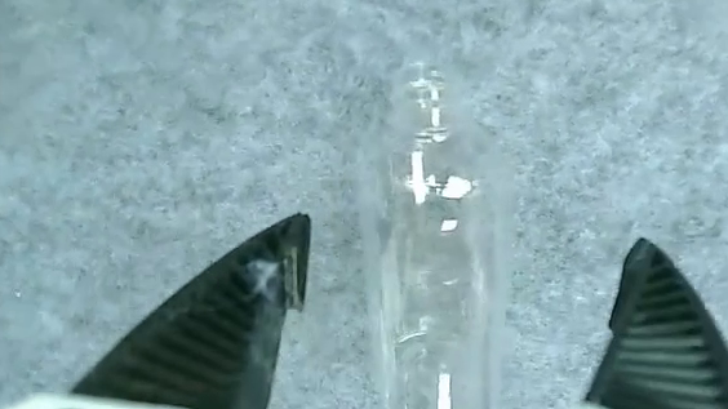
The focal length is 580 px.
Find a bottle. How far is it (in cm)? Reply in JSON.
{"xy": [436, 198], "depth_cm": 18.4}
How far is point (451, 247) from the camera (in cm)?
19.3
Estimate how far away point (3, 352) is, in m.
0.23
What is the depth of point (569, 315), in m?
0.20
